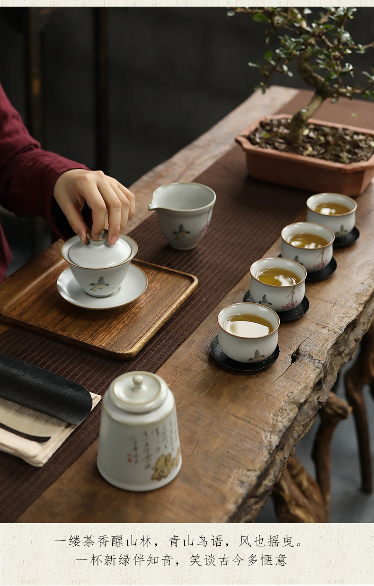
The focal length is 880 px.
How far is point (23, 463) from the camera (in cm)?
94.1
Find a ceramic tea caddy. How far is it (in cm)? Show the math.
Pixel: (138, 433)
Endpoints: (138, 371), (139, 490)
Size in the image = sqrt((139 - 138)**2 + (490 - 371)**2) = 119 px
True size ~ 12.1 cm
Depth = focal length * true size / size in the image = 880 * 12.1 / 119 = 89.5 cm
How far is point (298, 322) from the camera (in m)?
1.127
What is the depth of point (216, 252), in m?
1.284
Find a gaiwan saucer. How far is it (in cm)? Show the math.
Pixel: (103, 303)
Endpoints: (60, 293), (146, 288)
Size in the image = sqrt((146 - 60)**2 + (293 - 288)**2) = 86 px
True size ~ 11.2 cm
Depth = focal length * true size / size in the image = 880 * 11.2 / 86 = 114.6 cm
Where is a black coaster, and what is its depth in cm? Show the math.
Pixel: (240, 365)
Endpoints: (210, 353), (271, 364)
Size in the image = sqrt((271 - 210)**2 + (364 - 353)**2) = 62 px
True size ~ 7.3 cm
Depth = focal length * true size / size in the image = 880 * 7.3 / 62 = 103.6 cm
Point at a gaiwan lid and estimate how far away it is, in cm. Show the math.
Pixel: (99, 253)
Endpoints: (68, 254), (130, 250)
Size in the image = sqrt((130 - 68)**2 + (254 - 250)**2) = 62 px
True size ~ 7.9 cm
Depth = focal length * true size / size in the image = 880 * 7.9 / 62 = 112.1 cm
